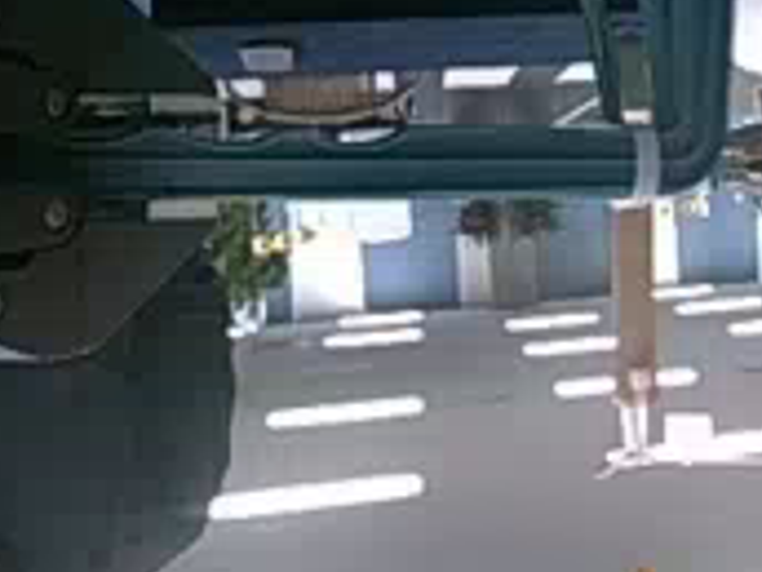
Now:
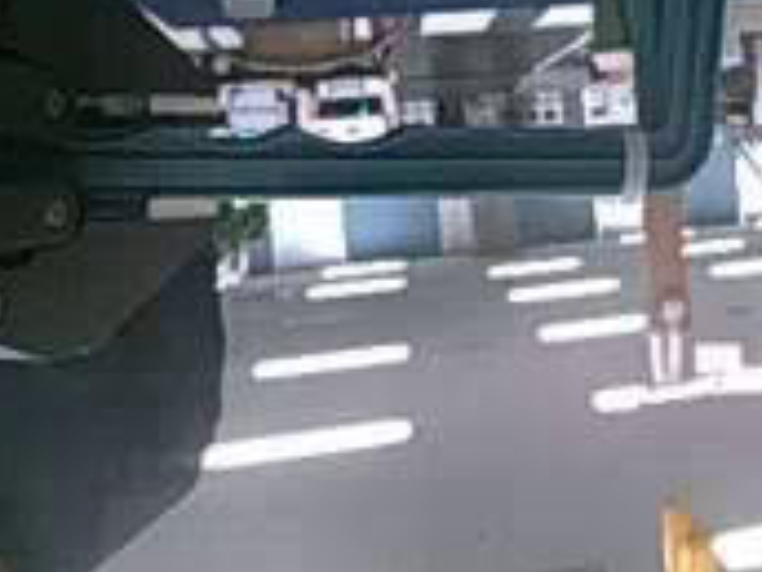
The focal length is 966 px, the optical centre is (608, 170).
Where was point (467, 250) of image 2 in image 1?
[485, 303]
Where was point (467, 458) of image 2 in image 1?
[477, 515]
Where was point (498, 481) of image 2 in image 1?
[508, 539]
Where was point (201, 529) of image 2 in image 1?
out of view
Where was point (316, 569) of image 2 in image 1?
out of view
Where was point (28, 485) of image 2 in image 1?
[28, 534]
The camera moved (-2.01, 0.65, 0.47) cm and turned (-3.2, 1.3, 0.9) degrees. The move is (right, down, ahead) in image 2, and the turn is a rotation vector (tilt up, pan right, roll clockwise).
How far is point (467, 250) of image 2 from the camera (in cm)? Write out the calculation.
Match in image 1: (485, 303)
Lens distortion: small
With the camera's turn undone = (485, 303) rotated by (3.2, -1.3, -0.9) degrees = (465, 251)
Shift in x = 465 - 467 = -2 px, too small to triangulate
Depth ≈ 502.4 cm
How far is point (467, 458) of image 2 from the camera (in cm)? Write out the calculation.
Match in image 1: (477, 515)
Lens distortion: small
With the camera's turn undone = (477, 515) rotated by (3.2, -1.3, -0.9) degrees = (462, 458)
Shift in x = 462 - 467 = -5 px, too small to triangulate
Depth ≈ 384.6 cm
